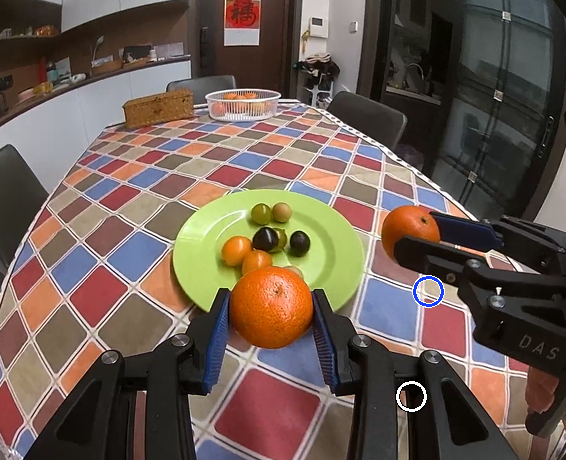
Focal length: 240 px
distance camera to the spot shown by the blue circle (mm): 255
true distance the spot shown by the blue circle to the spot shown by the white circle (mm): 238
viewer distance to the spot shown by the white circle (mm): 60
